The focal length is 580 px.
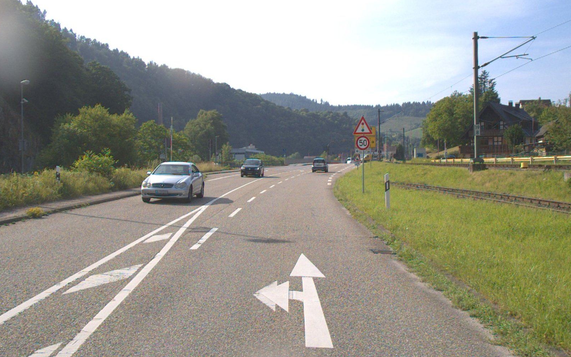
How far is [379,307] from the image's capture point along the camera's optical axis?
19.6ft

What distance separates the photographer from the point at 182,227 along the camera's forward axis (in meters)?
12.1

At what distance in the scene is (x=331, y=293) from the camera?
6451 mm

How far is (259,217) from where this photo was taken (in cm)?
1465

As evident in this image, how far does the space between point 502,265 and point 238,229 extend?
6.10 meters

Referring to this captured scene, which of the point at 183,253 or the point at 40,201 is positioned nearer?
the point at 183,253

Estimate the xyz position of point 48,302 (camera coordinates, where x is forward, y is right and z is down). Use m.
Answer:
(5.83, -2.38, 1.19)

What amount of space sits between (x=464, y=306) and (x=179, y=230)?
691 cm

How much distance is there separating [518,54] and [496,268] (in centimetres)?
2983

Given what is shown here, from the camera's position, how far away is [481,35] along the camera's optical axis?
1317 inches

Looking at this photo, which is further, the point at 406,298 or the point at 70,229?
the point at 70,229

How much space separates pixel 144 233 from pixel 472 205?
850 centimetres

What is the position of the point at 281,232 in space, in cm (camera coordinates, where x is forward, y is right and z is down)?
(1171, -7, 103)

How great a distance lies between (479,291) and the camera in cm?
634

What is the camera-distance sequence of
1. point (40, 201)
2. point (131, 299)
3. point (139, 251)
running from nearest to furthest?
point (131, 299), point (139, 251), point (40, 201)

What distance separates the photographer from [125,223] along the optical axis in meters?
12.9

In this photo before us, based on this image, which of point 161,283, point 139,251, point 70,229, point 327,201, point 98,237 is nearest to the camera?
point 161,283

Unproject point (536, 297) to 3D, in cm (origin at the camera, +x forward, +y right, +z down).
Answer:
(556, 241, 109)

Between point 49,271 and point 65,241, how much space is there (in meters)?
2.65

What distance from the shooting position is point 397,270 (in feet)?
26.4

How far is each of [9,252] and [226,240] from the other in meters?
3.57

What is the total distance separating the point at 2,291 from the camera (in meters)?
6.30

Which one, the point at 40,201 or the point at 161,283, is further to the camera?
the point at 40,201
